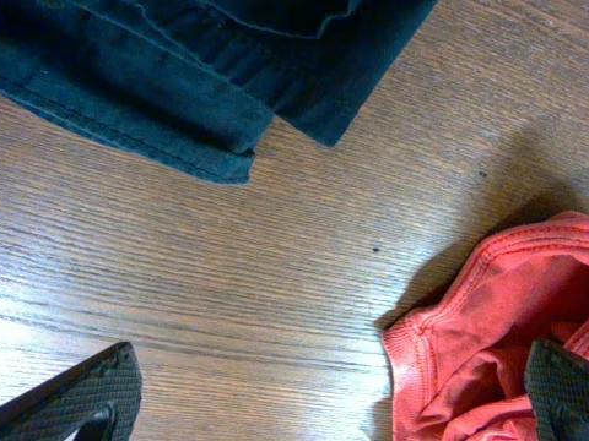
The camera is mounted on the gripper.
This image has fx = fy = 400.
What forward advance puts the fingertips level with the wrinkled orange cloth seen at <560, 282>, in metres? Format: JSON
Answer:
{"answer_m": 0.074}
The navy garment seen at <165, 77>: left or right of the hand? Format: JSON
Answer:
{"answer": "left"}
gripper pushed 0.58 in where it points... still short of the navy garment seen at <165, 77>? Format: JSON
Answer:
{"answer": true}
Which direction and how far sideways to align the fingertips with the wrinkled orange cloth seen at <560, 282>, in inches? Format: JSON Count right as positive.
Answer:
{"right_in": 3.9}
